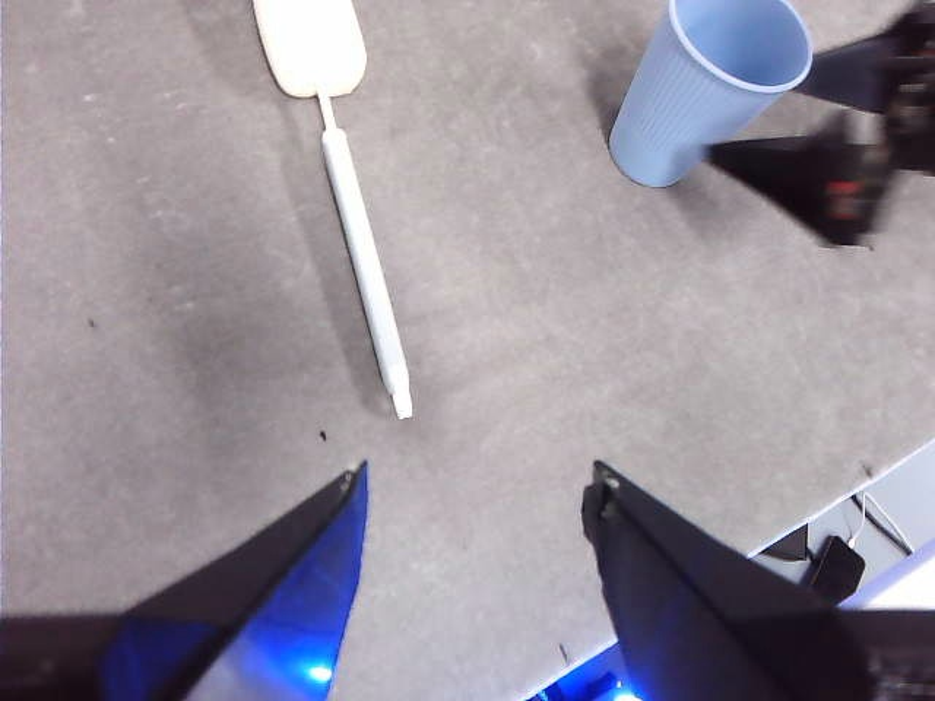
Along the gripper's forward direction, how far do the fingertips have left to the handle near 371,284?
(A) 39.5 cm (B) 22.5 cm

(B) 22.5 cm

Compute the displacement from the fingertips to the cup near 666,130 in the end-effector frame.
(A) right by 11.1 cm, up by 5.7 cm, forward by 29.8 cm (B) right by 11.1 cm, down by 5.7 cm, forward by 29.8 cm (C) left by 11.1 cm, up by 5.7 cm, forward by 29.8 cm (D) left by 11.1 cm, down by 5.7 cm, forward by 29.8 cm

(A) right by 11.1 cm, up by 5.7 cm, forward by 29.8 cm

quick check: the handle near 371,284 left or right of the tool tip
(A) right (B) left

(B) left

